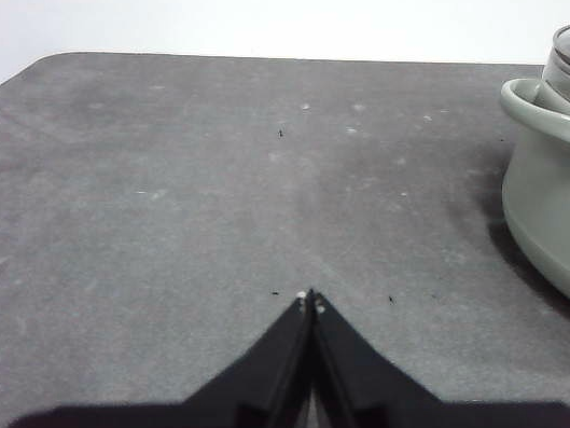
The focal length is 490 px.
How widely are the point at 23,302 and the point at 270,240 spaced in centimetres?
16.0

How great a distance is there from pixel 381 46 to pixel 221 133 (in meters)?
0.34

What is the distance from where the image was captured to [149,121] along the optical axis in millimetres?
534

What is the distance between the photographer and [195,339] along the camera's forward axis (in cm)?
28.1

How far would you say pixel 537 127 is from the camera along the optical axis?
252 millimetres

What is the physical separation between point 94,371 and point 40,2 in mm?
625

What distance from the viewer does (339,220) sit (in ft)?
1.25

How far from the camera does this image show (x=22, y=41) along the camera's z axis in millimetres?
730

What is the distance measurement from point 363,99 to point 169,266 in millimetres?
366

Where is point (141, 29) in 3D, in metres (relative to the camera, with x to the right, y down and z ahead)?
(-0.206, -0.266, 0.719)

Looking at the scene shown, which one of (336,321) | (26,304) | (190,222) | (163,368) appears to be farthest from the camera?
(190,222)

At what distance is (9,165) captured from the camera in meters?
0.45

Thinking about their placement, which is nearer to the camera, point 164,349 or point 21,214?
point 164,349

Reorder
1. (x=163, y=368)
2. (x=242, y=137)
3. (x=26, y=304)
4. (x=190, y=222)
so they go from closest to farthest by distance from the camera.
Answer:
(x=163, y=368)
(x=26, y=304)
(x=190, y=222)
(x=242, y=137)

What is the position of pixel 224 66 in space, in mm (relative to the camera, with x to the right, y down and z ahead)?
(-85, -210, 702)

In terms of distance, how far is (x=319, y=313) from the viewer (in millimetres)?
116

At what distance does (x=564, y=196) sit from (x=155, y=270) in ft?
0.84

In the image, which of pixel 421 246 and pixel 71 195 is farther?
pixel 71 195

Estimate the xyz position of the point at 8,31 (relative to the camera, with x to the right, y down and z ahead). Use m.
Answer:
(-0.395, -0.261, 0.722)

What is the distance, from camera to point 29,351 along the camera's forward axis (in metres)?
0.27

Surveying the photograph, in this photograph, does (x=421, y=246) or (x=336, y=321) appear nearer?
(x=336, y=321)

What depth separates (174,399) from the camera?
24.9 centimetres

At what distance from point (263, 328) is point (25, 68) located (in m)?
0.65
